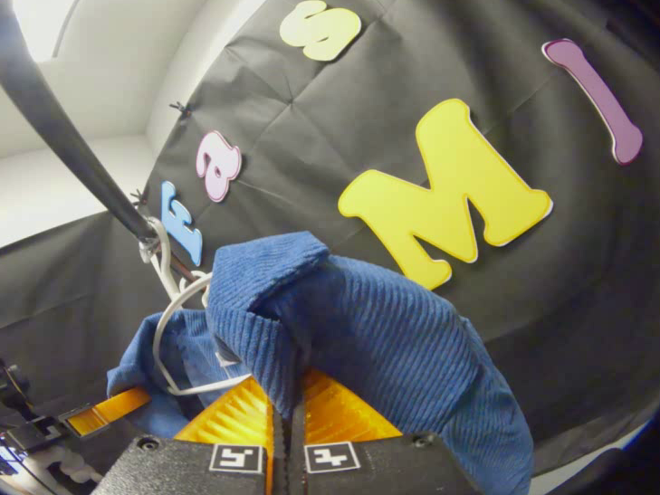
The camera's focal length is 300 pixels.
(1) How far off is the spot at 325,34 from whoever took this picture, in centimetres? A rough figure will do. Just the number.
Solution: 55
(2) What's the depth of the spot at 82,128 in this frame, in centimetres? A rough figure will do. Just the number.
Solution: 139
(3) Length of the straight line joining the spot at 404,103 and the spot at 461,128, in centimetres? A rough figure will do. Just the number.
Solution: 13
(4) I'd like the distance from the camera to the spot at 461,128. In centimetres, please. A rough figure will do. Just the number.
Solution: 45
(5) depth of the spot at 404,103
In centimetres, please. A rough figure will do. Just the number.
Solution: 50
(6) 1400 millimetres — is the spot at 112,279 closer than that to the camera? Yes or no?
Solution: Yes
